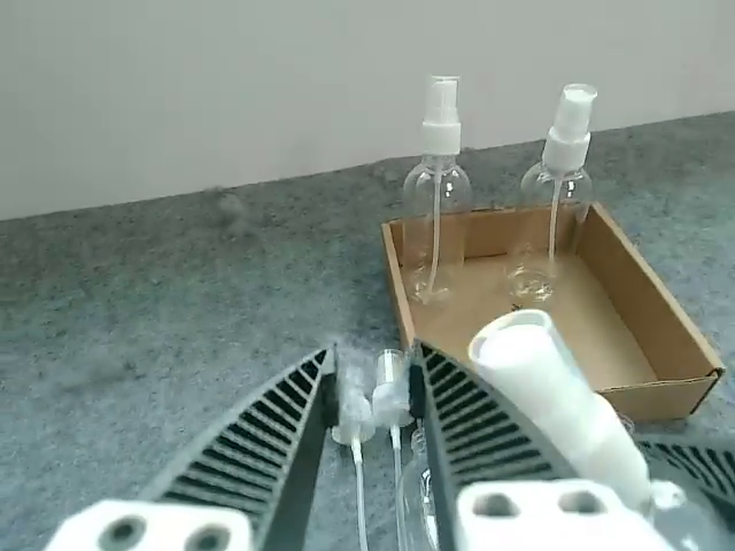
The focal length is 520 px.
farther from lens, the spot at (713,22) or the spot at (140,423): spot at (713,22)
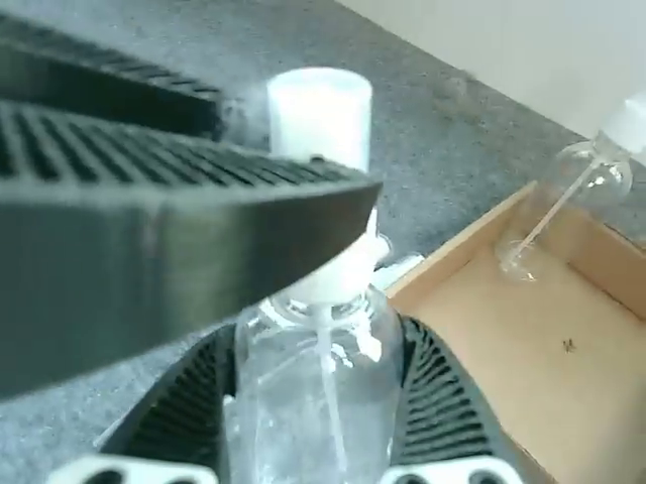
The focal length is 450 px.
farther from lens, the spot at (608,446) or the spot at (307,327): spot at (608,446)
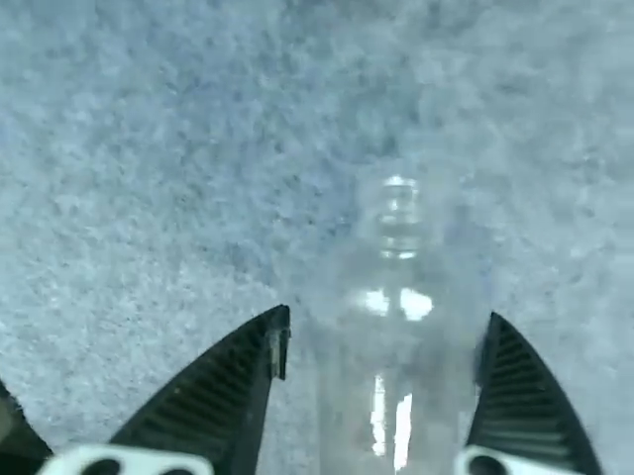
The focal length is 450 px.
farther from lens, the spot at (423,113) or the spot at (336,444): spot at (336,444)
